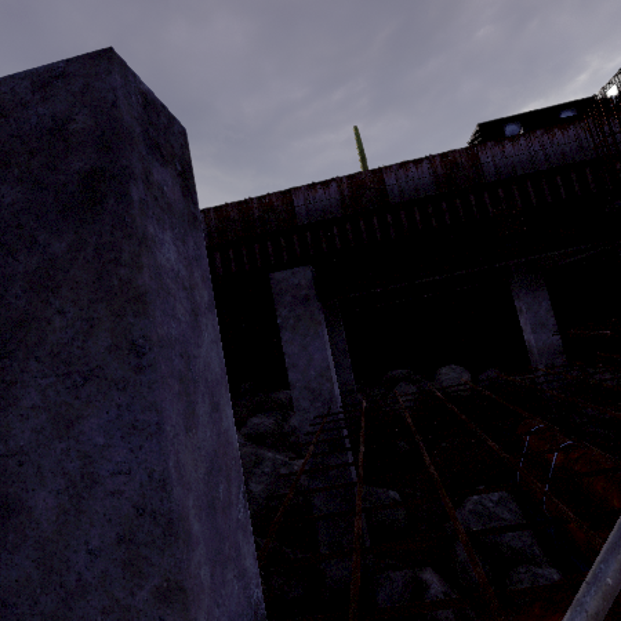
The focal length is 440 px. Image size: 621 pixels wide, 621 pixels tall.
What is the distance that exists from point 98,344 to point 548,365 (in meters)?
11.2

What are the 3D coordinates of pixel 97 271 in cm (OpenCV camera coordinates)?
(-64, -13, 132)

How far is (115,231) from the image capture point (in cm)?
132

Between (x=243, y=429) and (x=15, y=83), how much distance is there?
37.3ft

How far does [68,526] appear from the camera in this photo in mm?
1300

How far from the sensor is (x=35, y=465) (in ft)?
4.33

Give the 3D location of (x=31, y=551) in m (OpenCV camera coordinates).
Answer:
(-0.79, 0.66, 1.31)

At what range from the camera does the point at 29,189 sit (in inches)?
53.6

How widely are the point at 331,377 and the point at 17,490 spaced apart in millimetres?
5027

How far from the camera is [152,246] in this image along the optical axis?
1396 mm

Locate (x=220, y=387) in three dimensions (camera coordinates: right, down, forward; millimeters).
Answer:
(-359, 290, 1775)

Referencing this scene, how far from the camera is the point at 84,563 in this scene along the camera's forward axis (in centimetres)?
129

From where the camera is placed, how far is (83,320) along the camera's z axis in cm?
132

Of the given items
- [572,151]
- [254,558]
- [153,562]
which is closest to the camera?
[153,562]

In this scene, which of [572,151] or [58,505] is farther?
[572,151]

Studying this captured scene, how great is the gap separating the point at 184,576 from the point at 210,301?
0.95m

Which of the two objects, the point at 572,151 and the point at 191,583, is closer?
the point at 191,583

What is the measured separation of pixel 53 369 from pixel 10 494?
0.37m

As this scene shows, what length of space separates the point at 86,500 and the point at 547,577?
6673mm

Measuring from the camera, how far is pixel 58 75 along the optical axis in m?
1.37

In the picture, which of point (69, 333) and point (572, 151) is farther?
point (572, 151)

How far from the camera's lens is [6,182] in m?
1.37

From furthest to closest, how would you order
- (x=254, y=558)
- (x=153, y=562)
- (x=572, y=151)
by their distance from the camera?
(x=572, y=151), (x=254, y=558), (x=153, y=562)
